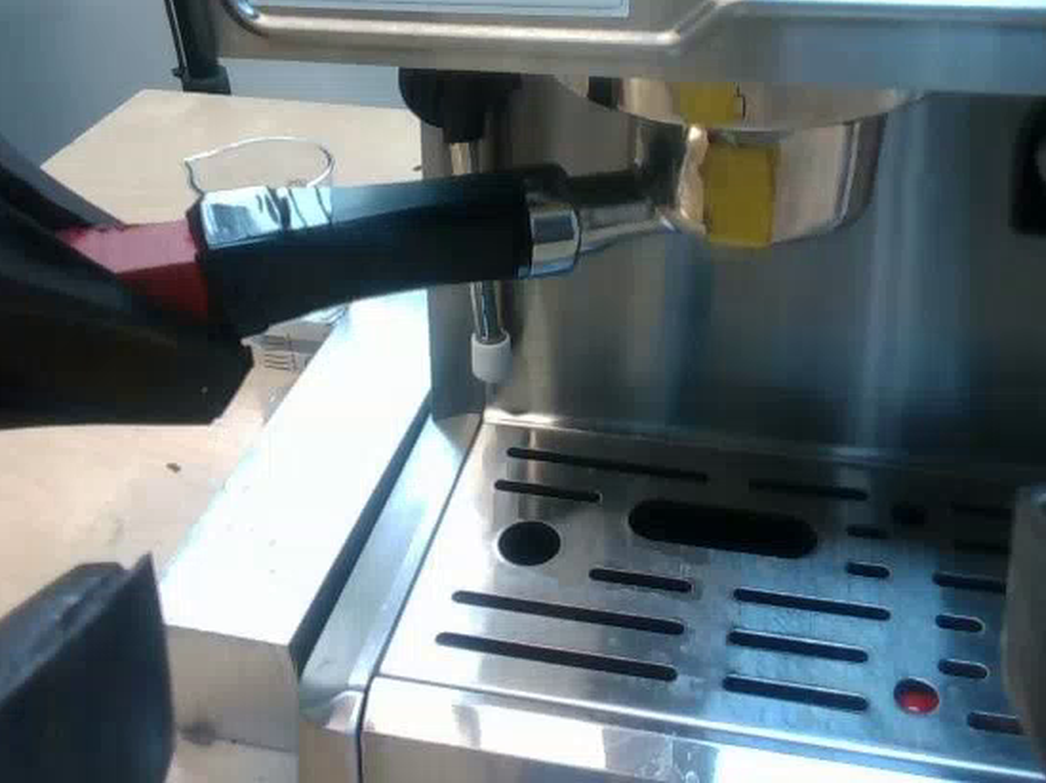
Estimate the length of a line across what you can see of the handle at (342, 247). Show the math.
True size ≈ 7.2 cm
Edge pixels: (201, 268), (530, 221)
Size in the image = sqrt((530 - 201)^2 + (268 - 221)^2) = 332 px
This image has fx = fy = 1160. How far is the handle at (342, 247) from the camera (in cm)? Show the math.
Depth = focal length * true size / size in the image = 1160 * 7.2 / 332 = 25.2 cm
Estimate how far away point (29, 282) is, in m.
0.218
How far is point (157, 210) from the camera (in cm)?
65.3
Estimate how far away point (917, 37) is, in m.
0.190
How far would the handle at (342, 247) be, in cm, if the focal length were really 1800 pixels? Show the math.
Depth = focal length * true size / size in the image = 1800 * 7.2 / 332 = 39.0 cm
